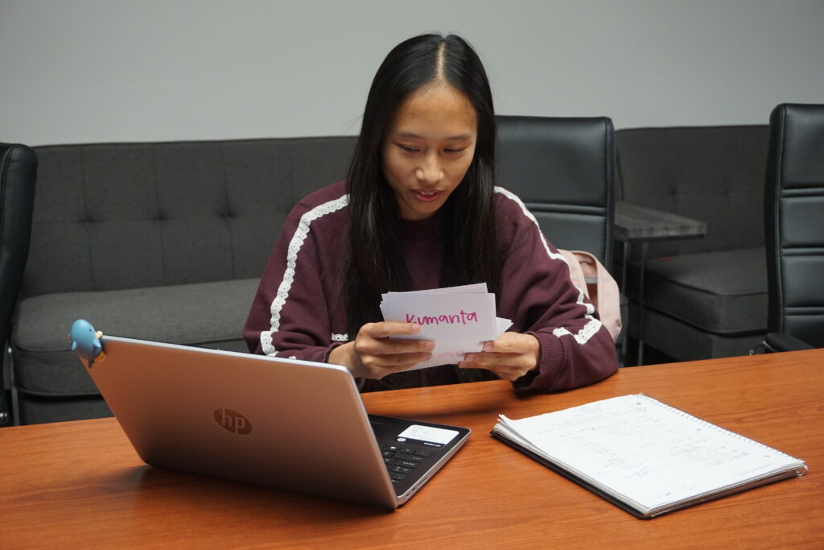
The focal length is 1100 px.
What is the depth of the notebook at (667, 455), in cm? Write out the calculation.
Edge pixels: (492, 431), (805, 471)
Real size ≈ 37.5 cm
Size in the image = √((805 - 492)² + (471 - 431)²) = 316 px
Distance from the camera = focal length × real size / size in the image = 1100 × 37.5 / 316 = 130.5 cm
